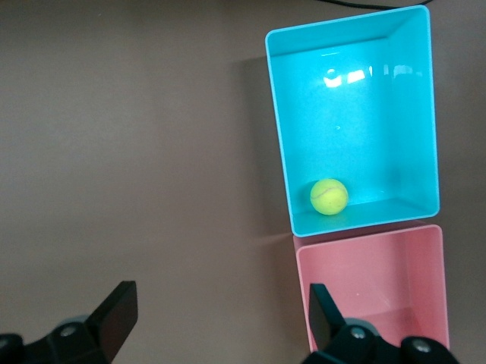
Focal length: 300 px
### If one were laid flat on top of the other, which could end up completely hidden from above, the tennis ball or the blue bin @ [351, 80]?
The tennis ball.

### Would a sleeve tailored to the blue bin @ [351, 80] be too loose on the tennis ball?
Yes.

